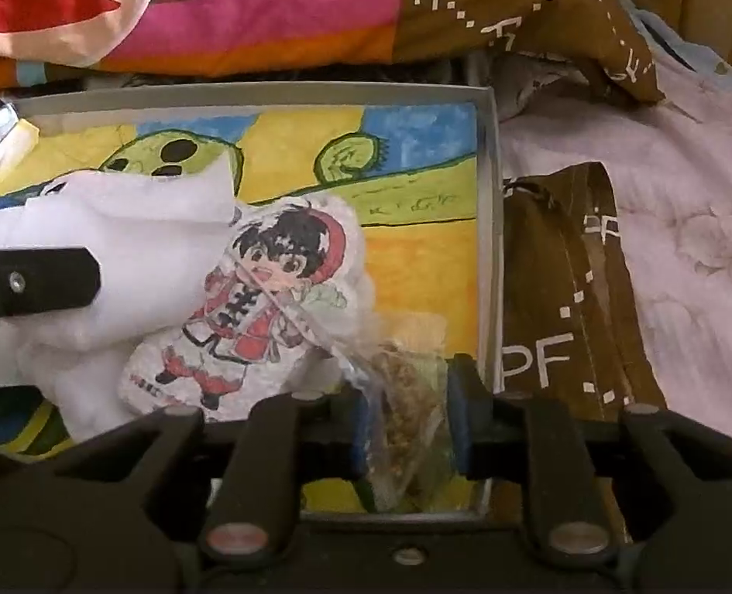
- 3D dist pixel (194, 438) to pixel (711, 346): 8in
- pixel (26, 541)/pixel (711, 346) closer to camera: Pixel (26, 541)
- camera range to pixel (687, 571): 2in
